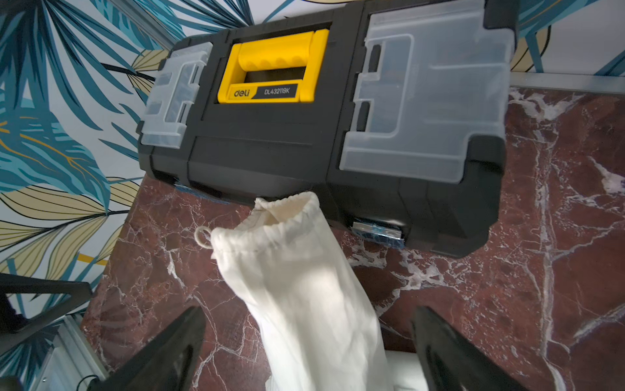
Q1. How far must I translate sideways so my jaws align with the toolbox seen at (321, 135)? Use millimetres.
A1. Right by 10 millimetres

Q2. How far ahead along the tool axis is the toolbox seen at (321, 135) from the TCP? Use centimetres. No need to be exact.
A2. ~12 centimetres

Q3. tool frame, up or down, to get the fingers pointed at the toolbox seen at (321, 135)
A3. Up

